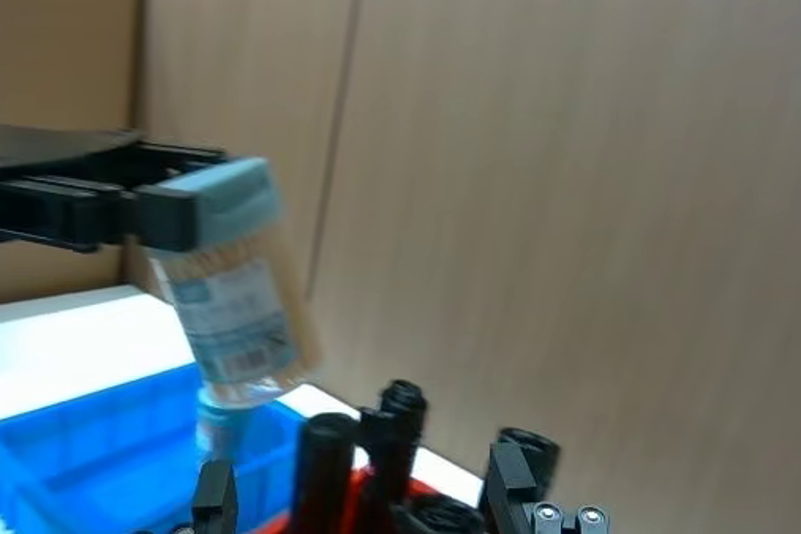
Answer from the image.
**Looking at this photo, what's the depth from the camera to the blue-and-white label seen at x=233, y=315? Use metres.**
0.210

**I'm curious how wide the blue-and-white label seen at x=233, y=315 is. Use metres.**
0.034

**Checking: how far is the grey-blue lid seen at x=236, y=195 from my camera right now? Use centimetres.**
20.3

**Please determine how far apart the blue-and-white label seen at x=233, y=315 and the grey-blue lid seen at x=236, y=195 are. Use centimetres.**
4.0

